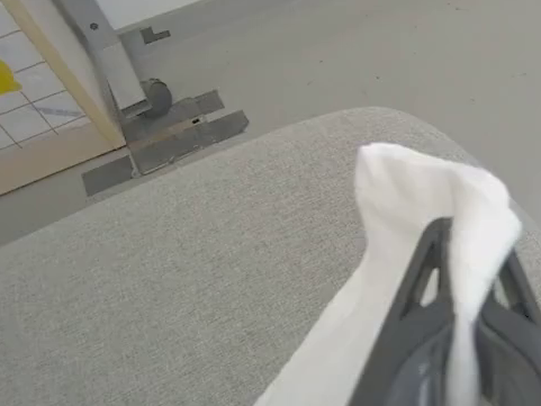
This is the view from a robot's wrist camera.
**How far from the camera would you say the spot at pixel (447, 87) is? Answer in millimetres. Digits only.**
857

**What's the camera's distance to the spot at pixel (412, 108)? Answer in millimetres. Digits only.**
845

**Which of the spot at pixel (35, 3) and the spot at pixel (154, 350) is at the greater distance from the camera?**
spot at pixel (35, 3)

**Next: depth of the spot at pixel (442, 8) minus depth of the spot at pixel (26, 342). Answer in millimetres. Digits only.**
616

